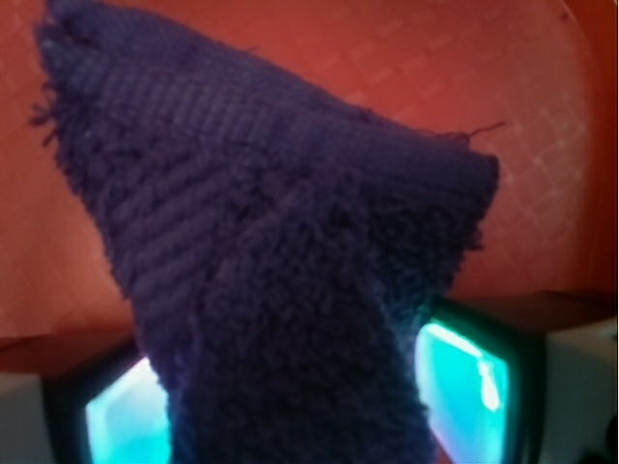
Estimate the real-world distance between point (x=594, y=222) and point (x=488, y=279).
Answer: 31 mm
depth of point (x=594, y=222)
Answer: 68 mm
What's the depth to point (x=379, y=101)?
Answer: 68 mm
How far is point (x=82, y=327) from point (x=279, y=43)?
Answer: 75 mm
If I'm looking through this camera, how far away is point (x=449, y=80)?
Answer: 68 mm
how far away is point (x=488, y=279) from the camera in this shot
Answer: 67 mm
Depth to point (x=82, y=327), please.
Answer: 67 mm
